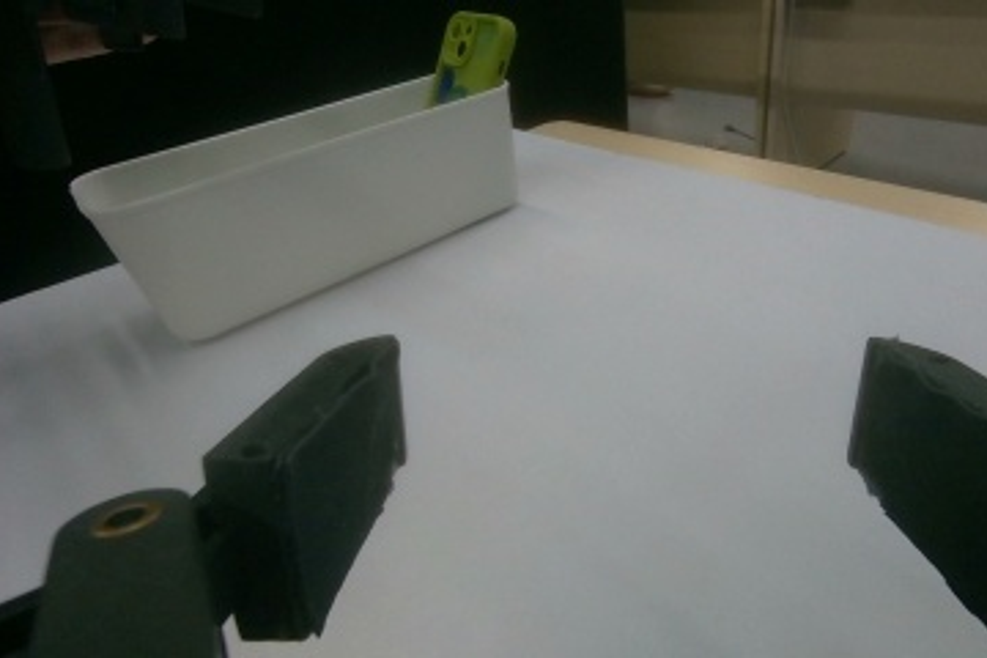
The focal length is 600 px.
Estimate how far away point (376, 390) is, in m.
0.083
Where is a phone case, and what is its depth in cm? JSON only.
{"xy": [481, 34], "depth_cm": 44.1}
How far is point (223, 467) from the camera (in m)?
0.061
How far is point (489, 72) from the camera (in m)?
0.434
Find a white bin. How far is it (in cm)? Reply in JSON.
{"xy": [250, 215], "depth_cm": 35.1}
